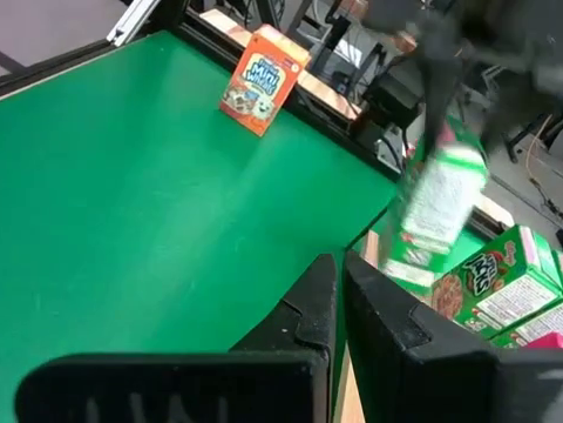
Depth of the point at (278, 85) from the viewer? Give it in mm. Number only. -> 493
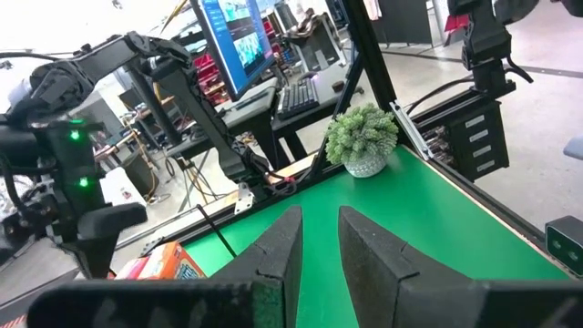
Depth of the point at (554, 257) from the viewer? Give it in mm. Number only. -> 331
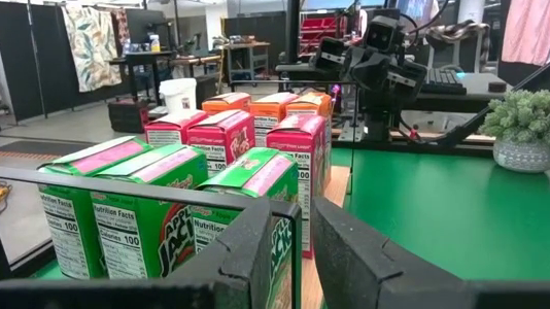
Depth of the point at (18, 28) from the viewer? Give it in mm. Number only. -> 4549
